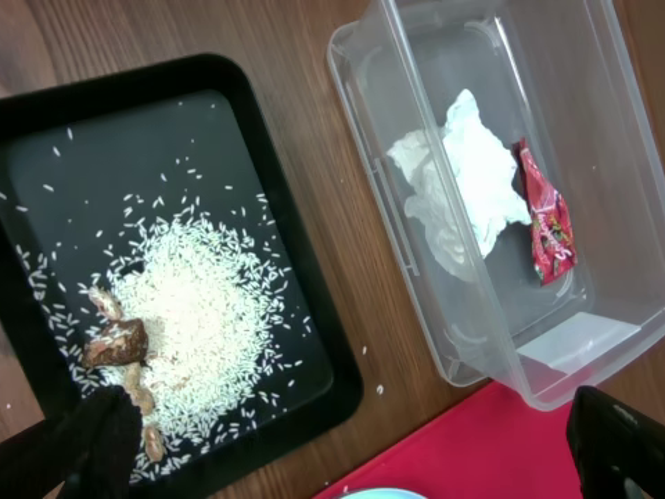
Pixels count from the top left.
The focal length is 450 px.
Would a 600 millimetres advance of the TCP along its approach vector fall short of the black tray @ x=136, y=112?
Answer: No.
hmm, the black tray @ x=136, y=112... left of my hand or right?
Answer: Left.
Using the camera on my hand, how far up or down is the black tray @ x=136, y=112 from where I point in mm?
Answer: Up: 21 millimetres.
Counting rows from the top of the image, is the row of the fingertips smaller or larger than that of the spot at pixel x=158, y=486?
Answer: Smaller.
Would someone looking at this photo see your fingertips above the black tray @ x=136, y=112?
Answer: No.
